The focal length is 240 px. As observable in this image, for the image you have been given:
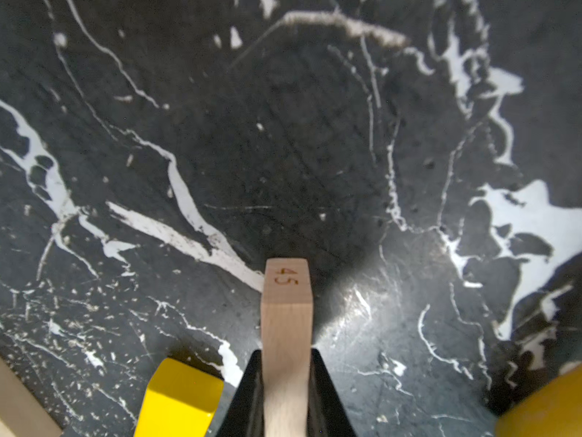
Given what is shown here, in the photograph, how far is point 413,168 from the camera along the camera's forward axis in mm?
76

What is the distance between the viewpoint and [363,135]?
2.94 inches

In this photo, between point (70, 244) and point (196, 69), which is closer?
point (196, 69)

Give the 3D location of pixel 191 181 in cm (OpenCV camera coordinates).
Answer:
(-3.4, -1.2, 8.4)

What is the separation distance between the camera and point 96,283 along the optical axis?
0.103 meters

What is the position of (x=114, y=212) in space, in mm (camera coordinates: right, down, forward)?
(-66, -2, 91)

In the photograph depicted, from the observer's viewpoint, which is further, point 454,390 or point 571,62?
point 454,390

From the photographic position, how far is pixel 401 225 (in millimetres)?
83

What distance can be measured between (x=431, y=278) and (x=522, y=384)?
62 mm

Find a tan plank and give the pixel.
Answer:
(286, 303)

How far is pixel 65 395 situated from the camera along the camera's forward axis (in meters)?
0.129

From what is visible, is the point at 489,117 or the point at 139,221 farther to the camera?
the point at 139,221

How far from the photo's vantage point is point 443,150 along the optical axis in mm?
74

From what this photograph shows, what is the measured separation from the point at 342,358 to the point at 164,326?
0.078 metres

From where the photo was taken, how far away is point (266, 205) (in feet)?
0.278

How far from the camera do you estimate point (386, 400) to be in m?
0.109

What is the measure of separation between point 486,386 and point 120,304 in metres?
0.158
